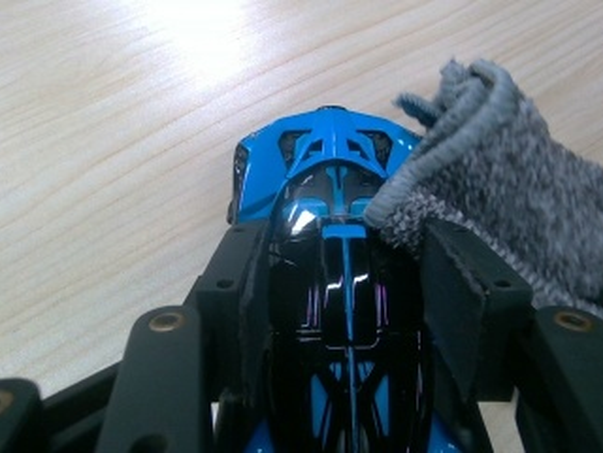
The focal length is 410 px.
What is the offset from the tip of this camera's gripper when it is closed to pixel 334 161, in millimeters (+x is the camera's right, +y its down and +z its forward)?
(-2, -27, 6)

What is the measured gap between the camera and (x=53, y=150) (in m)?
0.163

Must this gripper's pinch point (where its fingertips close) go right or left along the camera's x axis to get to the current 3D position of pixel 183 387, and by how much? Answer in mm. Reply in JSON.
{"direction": "left", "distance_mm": 27}

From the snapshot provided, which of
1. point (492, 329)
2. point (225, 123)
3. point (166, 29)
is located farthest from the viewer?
point (166, 29)

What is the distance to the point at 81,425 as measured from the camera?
0.062 meters

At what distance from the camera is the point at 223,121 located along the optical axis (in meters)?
0.170

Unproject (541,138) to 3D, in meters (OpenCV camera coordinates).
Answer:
(0.065, -0.024, 0.109)

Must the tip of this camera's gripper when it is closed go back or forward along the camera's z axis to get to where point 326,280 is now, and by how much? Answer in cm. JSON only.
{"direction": "back", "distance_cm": 2.6}

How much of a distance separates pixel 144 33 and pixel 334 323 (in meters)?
0.178

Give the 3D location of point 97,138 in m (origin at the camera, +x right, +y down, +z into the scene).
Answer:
(-0.082, -0.035, 0.166)

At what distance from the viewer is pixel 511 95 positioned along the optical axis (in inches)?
4.23

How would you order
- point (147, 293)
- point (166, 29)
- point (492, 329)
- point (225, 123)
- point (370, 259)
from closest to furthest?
point (492, 329) → point (370, 259) → point (147, 293) → point (225, 123) → point (166, 29)

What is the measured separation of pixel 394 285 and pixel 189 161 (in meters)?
0.103

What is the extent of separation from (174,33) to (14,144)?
86mm

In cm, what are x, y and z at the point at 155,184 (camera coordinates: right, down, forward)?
(-5.5, -1.6, 15.5)

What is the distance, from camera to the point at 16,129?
0.552ft

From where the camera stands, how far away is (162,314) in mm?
70

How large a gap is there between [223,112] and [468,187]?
110 mm

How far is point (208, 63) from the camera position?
186 millimetres

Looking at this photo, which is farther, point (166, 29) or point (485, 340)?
point (166, 29)

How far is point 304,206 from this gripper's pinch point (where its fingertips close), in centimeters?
1.8

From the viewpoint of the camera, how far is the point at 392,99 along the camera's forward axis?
0.575ft

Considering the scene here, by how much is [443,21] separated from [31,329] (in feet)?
0.710

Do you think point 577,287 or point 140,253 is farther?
point 140,253

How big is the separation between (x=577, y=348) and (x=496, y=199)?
0.055 meters

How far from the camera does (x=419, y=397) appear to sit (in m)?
0.081

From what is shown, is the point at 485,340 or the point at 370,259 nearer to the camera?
the point at 485,340
